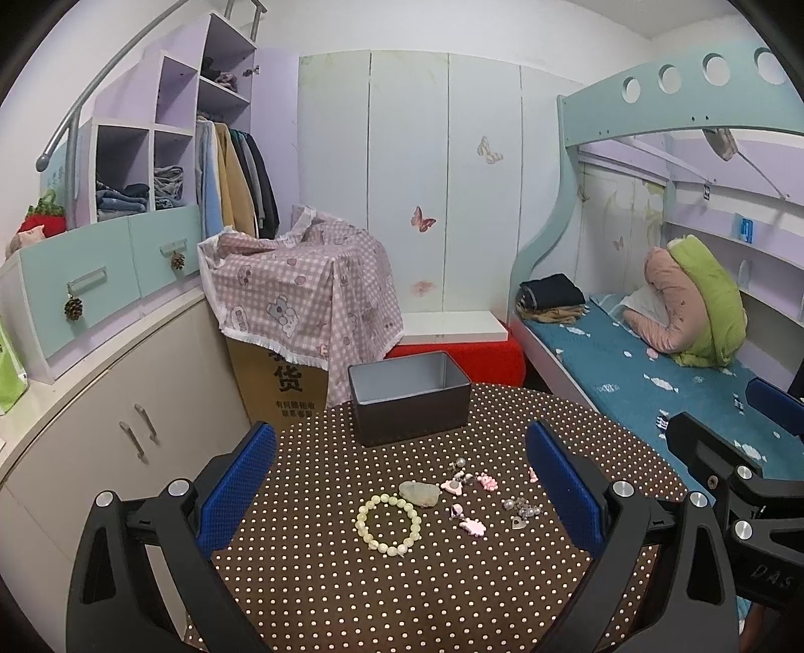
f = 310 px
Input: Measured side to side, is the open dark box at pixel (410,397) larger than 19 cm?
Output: no
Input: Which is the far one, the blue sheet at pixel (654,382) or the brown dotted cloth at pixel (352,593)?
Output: blue sheet
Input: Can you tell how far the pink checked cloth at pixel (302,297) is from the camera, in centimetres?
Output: 84.6
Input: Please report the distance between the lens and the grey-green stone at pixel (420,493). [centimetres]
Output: 29.4
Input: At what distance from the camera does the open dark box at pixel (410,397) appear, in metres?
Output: 0.354
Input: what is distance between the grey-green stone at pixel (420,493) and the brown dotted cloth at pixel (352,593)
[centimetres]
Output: 12.9
